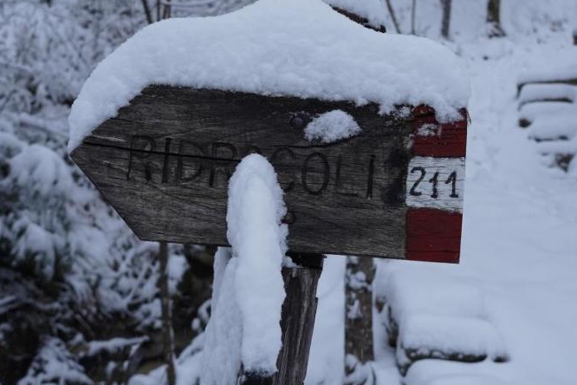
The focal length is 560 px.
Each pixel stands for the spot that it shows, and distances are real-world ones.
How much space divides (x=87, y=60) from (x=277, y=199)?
5446 millimetres

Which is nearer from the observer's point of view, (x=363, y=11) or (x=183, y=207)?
(x=183, y=207)

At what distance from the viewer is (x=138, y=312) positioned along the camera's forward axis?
4.92 meters

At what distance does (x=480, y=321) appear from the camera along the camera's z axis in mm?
2745

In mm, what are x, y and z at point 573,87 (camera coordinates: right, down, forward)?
(3238, -1200, 6170)

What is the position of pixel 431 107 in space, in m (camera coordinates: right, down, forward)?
(0.23, -0.14, 0.88)

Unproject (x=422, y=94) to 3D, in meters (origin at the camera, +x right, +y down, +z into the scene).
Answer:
(0.22, -0.16, 0.88)

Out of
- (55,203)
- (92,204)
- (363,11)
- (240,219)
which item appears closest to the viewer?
(240,219)

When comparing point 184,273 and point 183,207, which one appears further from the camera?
point 184,273

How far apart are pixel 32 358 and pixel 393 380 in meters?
2.82

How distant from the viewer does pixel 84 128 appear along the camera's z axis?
37.0 inches

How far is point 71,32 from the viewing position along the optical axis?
18.6 ft

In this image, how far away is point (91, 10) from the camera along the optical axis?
6822 mm

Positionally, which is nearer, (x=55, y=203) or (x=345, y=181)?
(x=345, y=181)

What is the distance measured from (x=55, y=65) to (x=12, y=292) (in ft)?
7.47

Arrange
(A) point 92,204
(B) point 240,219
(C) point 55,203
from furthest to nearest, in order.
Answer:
(A) point 92,204 > (C) point 55,203 > (B) point 240,219

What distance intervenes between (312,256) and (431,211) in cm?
24

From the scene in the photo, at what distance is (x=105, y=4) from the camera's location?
6.84m

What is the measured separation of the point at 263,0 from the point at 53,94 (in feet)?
15.0

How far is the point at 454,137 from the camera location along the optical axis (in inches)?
34.9

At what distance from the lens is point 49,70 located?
5.05 metres

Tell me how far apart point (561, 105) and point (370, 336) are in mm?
4308

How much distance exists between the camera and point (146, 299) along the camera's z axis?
503cm
